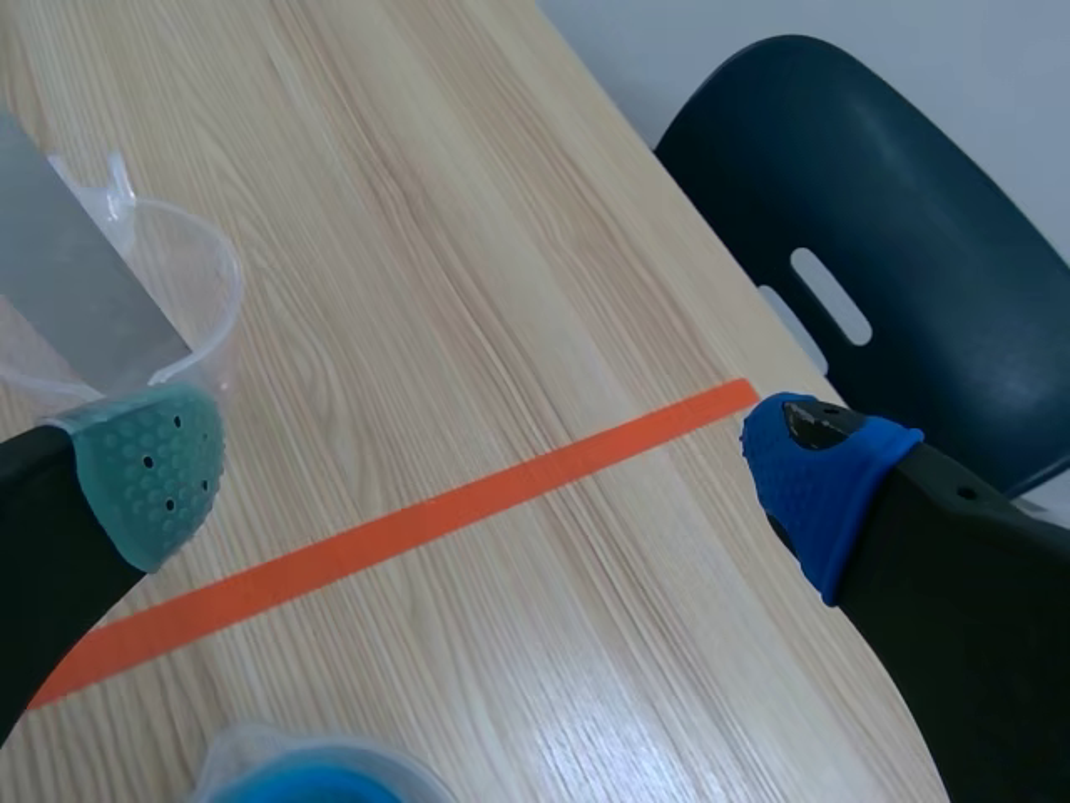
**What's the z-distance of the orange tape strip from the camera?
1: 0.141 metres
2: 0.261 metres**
2

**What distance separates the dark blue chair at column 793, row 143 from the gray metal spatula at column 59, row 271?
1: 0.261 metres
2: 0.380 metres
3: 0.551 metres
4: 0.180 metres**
3

